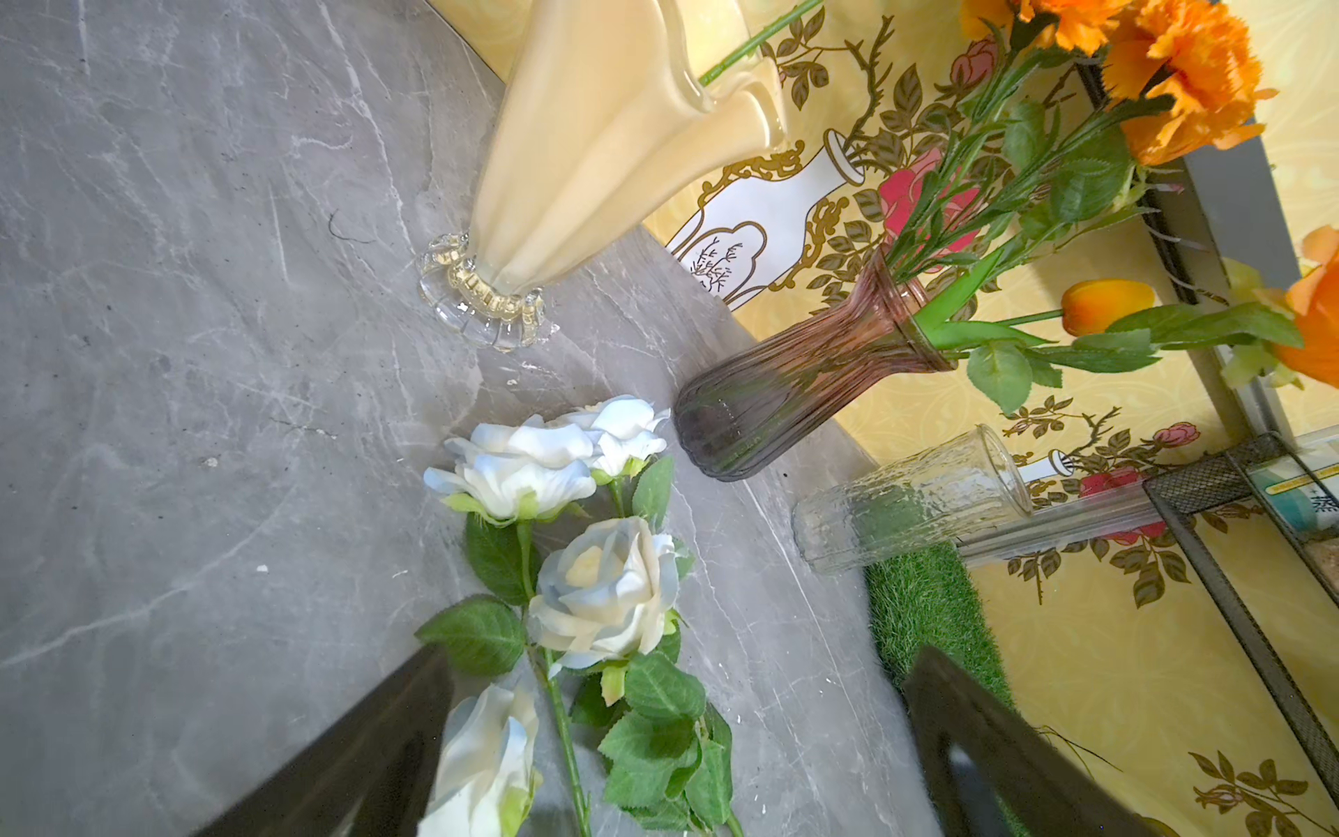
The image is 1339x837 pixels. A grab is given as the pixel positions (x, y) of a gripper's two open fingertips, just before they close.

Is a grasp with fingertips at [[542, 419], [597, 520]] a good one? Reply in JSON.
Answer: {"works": true}

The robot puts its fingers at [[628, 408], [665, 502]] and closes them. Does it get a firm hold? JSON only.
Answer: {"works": false, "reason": "off_balance"}

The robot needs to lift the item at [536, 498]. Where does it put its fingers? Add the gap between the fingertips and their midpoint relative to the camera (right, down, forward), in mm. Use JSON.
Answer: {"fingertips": [[554, 406], [590, 512]], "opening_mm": 67, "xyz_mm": [-62, 30, 289]}

